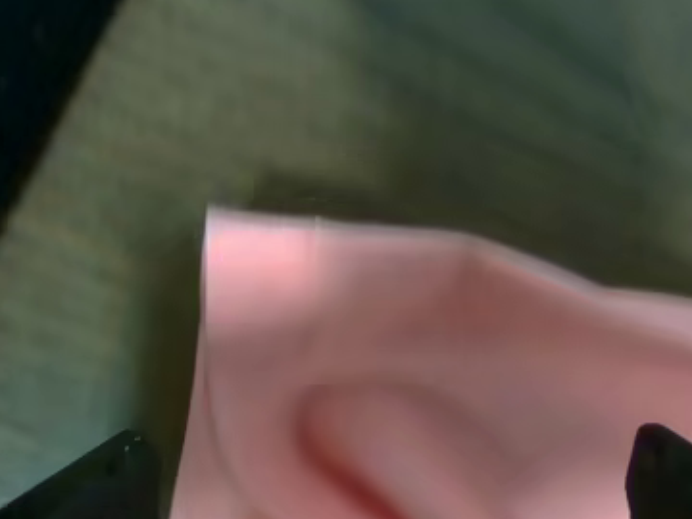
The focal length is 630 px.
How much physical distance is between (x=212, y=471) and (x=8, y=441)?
0.125 ft

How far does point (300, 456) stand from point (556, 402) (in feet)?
0.177

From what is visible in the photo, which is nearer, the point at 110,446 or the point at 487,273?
the point at 110,446

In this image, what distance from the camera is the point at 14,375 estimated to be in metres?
0.123

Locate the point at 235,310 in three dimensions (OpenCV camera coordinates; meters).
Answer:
(-0.022, 0.010, 0.126)

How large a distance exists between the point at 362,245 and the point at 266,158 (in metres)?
0.028

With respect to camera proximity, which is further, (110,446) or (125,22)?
(125,22)

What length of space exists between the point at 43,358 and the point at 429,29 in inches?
4.29

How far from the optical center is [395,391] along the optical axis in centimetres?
12.6

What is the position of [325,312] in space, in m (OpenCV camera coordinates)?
(-0.004, 0.010, 0.126)

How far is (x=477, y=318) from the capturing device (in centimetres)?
12.9

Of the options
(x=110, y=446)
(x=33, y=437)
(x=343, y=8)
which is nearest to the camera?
(x=110, y=446)

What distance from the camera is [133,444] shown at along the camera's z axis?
0.091 m

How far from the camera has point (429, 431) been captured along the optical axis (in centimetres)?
12.6

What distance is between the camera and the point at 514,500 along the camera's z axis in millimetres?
126

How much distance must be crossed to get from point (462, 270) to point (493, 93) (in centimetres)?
4.4

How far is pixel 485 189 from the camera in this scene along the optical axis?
14.0cm

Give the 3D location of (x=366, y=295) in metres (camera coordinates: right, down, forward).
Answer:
(0.004, 0.007, 0.126)

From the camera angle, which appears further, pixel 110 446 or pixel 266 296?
pixel 266 296

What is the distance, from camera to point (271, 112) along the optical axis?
5.40 inches

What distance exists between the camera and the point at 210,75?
5.39 inches

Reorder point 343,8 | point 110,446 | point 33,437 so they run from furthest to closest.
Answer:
point 343,8, point 33,437, point 110,446

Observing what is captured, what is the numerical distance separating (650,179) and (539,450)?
0.228 ft
